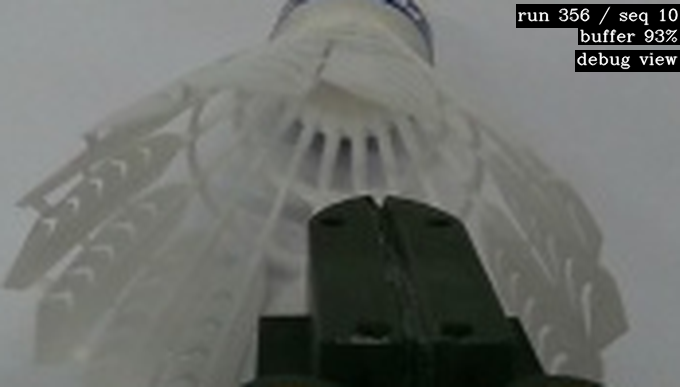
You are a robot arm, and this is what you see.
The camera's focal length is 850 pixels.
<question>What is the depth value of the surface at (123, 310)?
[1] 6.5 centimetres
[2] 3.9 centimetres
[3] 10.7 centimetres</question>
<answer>3</answer>
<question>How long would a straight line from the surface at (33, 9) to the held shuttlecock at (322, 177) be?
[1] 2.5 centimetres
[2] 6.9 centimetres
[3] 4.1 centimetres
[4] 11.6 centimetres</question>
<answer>2</answer>
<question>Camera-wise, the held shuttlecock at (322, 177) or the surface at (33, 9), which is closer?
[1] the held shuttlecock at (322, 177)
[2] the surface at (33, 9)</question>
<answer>1</answer>
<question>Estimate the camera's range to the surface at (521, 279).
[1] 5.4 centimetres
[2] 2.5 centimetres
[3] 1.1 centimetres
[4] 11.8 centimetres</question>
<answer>4</answer>
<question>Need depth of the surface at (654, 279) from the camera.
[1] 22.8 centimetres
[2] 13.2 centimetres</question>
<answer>2</answer>
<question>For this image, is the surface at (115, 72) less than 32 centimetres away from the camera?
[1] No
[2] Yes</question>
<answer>2</answer>
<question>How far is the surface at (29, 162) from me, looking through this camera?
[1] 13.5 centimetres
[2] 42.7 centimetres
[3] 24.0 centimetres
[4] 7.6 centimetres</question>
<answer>1</answer>
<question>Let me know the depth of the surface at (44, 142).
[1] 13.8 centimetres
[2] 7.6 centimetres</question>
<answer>1</answer>
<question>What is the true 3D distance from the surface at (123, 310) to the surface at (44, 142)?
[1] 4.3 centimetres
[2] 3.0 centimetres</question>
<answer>1</answer>
